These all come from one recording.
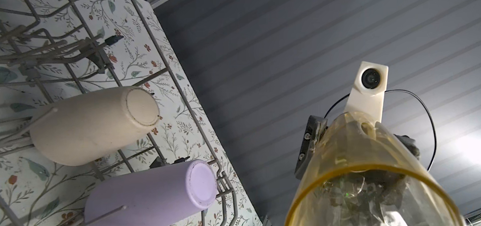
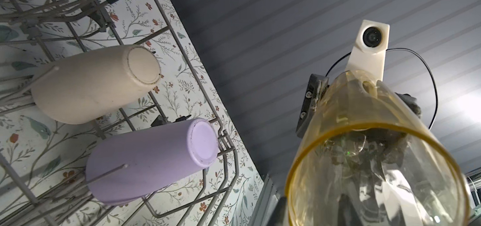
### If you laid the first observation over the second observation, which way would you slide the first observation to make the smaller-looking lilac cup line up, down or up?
Up

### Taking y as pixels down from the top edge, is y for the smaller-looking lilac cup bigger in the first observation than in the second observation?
Yes

